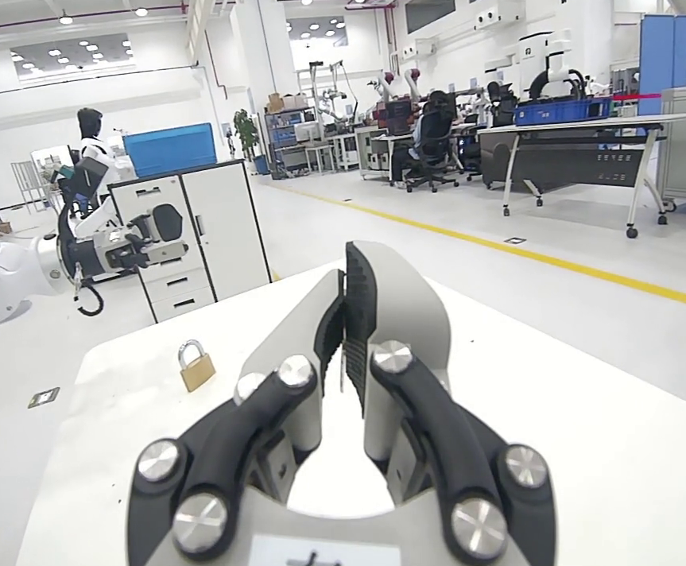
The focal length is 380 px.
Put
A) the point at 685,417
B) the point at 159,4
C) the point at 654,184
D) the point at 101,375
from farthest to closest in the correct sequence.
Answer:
the point at 159,4
the point at 654,184
the point at 101,375
the point at 685,417

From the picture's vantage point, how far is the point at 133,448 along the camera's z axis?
0.422 meters

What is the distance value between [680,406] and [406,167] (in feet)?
15.687

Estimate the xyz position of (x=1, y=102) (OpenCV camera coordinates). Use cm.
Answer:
(-518.4, -273.8, 502.3)

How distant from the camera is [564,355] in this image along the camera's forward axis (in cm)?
42.2

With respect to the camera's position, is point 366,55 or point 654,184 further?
point 366,55

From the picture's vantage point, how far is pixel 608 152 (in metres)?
2.419

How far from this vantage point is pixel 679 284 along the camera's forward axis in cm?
171.8

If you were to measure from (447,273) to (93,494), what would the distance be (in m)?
2.152

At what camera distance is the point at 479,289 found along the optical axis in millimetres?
2058

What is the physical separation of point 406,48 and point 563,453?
7.133 metres

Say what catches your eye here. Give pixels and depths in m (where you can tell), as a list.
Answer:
- key (343, 377)
- lock (195, 369): 0.513 m

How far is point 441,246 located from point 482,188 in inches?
68.65

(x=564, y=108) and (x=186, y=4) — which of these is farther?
(x=186, y=4)

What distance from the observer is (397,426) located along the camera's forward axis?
0.276 feet

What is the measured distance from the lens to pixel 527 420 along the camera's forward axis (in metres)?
0.356

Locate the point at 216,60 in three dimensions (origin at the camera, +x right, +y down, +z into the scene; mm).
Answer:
(-2025, -3591, 5719)

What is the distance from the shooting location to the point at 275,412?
0.078m
